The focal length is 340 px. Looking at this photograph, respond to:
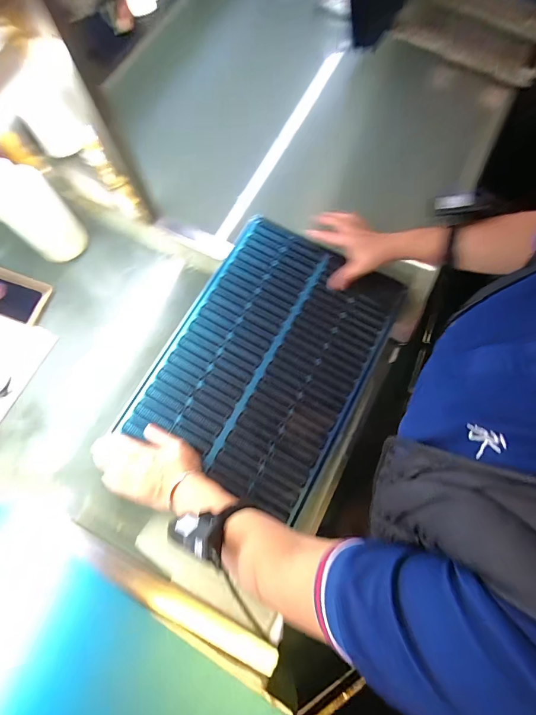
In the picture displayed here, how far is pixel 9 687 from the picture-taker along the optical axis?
536 millimetres

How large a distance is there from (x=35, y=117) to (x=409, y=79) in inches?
32.94

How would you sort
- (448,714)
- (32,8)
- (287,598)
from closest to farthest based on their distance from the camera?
1. (448,714)
2. (287,598)
3. (32,8)

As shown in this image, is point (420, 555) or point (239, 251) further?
point (239, 251)

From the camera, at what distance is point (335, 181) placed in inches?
40.64

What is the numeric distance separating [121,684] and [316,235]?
86.1 cm

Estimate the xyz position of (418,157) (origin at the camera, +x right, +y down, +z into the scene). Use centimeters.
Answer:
(43.4, -57.8, 97.5)

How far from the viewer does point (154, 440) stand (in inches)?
19.48

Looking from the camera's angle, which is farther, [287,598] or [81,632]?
[81,632]

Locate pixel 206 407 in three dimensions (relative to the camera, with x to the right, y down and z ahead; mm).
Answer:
(-96, 79, 530)

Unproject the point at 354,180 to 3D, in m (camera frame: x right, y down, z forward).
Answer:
(0.262, -0.533, 1.016)

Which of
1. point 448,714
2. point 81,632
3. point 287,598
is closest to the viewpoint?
point 448,714

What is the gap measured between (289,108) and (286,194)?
1.960ft

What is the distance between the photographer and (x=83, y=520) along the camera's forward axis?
49.8 centimetres

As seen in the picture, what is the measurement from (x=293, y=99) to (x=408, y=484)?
155.6 cm

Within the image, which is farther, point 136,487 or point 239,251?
point 239,251

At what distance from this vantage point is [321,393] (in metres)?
0.54

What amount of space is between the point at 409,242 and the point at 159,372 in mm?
443

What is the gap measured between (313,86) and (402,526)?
134.3 cm

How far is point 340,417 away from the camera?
1.727 ft

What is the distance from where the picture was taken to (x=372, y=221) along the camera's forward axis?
110.4cm

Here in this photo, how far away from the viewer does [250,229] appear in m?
0.62

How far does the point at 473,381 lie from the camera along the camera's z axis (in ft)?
0.83
